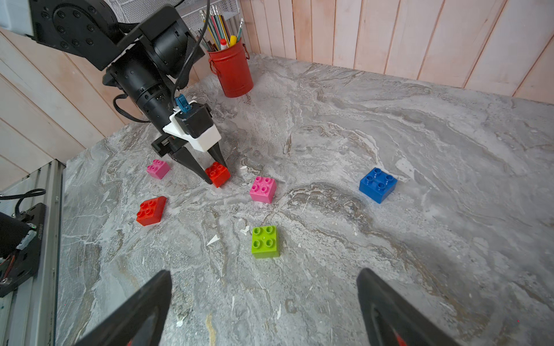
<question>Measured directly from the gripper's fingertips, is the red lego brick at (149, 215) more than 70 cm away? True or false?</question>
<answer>false</answer>
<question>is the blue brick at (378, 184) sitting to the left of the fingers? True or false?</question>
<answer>false</answer>
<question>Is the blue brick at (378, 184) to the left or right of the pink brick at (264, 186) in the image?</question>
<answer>right</answer>
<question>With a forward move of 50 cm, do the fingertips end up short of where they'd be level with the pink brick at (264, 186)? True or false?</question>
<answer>false</answer>
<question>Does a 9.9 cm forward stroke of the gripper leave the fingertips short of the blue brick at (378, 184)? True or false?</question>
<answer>true</answer>
